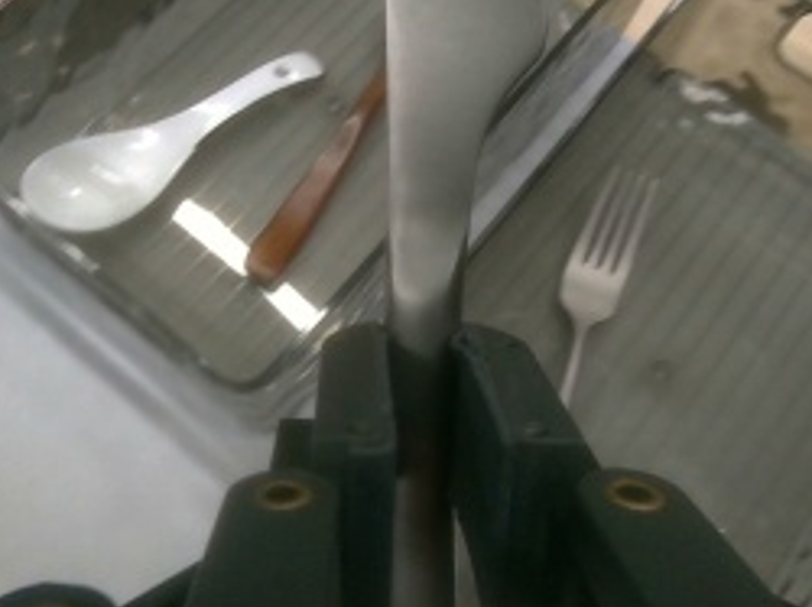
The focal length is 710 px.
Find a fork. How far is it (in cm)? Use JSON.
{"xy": [612, 228], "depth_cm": 29.2}
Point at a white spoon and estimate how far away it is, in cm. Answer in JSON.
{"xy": [95, 176], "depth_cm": 27.5}
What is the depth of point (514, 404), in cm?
7.6
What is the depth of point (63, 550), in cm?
25.0
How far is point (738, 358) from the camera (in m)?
0.278
